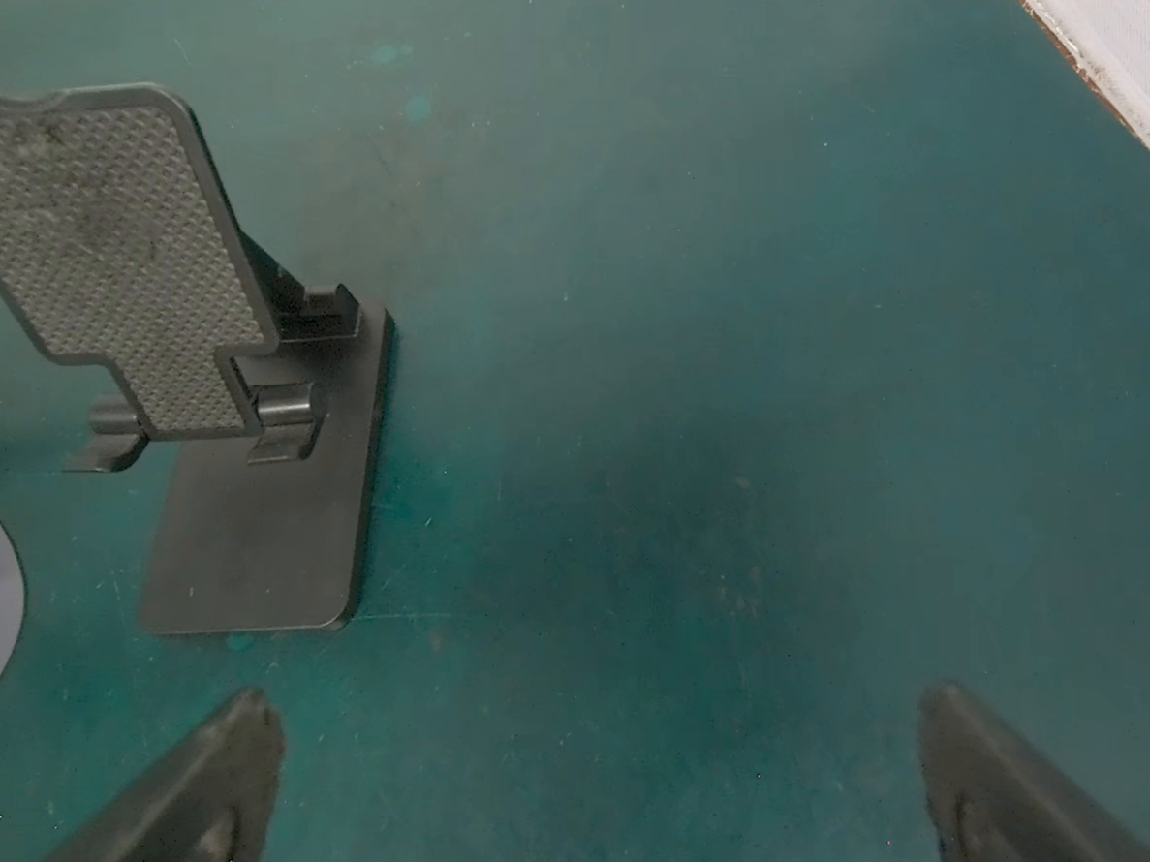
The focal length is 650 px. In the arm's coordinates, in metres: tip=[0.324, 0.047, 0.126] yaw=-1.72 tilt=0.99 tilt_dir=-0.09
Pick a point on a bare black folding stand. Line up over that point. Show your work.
Bare black folding stand: at (78, 190)
Where the gripper would land: (619, 738)
Offset right in the picture ≈ -0.124 m
Offset up in the picture ≈ 0.108 m
Picture right, in the arm's axes = (cos(yaw), sin(yaw)) = (cos(-1.72), sin(-1.72)) = (-0.149, -0.989)
Picture up, in the arm's axes = (-sin(yaw), cos(yaw)) = (0.989, -0.149)
Move = offset right × picture right + offset up × picture up = -0.124 × (-0.149, -0.989) + 0.108 × (0.989, -0.149) = (0.125, 0.107) m
Goal = tip + move = (0.324, 0.047) + (0.125, 0.107) = (0.449, 0.154) m
Length of the move = √(0.125² + 0.107²) = 0.165 m
Lined up before moving (within 0.02 m)? 0.165 ≥ 0.02, so no
